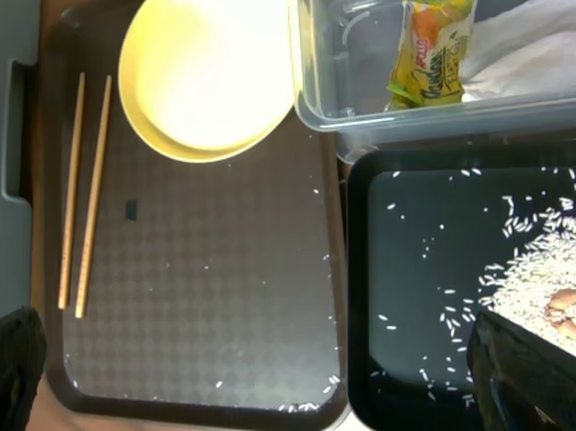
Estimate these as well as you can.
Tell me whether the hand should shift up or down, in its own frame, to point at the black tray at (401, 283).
Down.
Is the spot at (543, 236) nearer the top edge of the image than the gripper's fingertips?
Yes.
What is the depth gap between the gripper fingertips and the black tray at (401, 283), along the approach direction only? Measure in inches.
7.4 inches.
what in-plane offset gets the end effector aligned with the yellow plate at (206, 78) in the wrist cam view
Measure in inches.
Left: 1.7 inches, up: 0.0 inches.
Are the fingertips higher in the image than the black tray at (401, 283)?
No.
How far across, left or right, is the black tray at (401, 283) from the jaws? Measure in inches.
Right: 4.3 inches.
